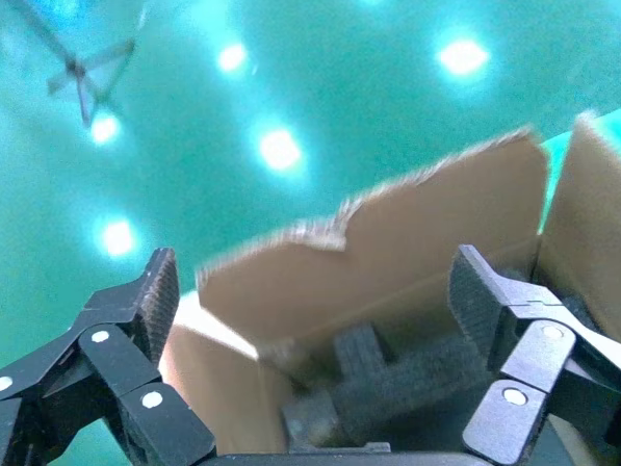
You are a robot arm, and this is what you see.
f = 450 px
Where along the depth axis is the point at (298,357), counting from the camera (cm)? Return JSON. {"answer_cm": 44.5}
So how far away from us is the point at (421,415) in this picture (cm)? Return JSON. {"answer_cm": 40.7}
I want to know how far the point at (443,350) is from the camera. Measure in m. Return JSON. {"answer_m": 0.391}
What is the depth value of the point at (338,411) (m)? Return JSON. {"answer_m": 0.387}
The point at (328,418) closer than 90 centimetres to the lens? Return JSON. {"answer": true}
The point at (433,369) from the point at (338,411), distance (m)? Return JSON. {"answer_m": 0.088}
